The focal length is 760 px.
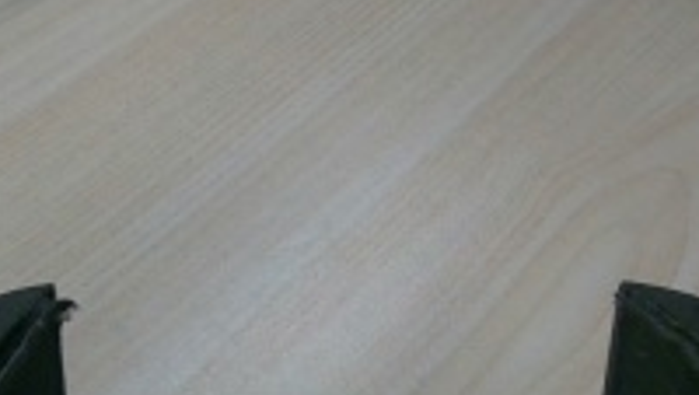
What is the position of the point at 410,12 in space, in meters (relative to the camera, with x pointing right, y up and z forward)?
(0.016, 0.050, 0.214)

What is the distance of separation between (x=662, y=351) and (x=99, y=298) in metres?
0.105

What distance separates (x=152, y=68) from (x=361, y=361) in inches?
3.69

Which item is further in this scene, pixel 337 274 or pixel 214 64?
pixel 214 64

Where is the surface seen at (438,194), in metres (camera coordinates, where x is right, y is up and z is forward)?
(0.020, 0.000, 0.174)

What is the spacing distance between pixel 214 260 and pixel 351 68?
0.068 meters

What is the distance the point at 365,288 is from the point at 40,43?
107mm

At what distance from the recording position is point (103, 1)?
20.4 centimetres

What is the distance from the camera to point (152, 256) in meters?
0.154

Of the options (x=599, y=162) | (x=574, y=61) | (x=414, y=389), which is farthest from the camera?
(x=574, y=61)

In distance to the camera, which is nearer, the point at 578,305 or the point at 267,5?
the point at 578,305

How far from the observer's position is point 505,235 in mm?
169

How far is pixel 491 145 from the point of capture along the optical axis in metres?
0.186

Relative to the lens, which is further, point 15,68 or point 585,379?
point 15,68

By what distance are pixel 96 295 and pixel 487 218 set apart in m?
0.086

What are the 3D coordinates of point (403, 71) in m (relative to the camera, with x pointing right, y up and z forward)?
(0.013, 0.032, 0.199)

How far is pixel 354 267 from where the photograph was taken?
15.9 cm

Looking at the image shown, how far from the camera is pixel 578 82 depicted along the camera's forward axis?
8.02 inches

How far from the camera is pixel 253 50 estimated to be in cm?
19.8

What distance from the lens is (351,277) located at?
15.7cm

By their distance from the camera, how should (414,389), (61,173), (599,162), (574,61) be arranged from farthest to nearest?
1. (574,61)
2. (599,162)
3. (61,173)
4. (414,389)

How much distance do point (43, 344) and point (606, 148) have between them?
146 millimetres

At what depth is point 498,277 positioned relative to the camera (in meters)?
0.162
